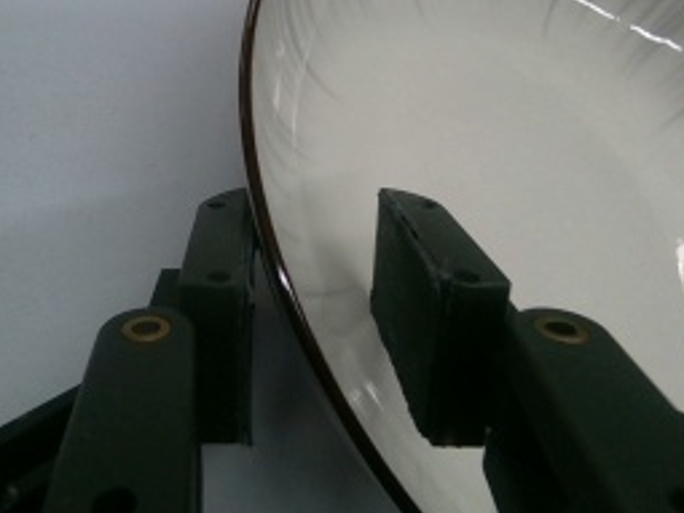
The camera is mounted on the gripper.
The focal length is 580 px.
the depth at the plate @ (x=561, y=162)? -> 16.8 centimetres
Estimate how far pixel (x=371, y=492) lies from the plate @ (x=561, y=162) in the physical scene. -> 10.8 centimetres
So how far away from us is pixel (x=414, y=92) in this picture? -> 14.2 centimetres
How far are pixel (x=148, y=256) and pixel (x=320, y=476) from each other? -> 5.0 centimetres
which one is more distant pixel (x=468, y=149) or pixel (x=516, y=388) -> pixel (x=468, y=149)
How far away from the viewer does pixel (x=148, y=256) sit? -> 10.3 centimetres
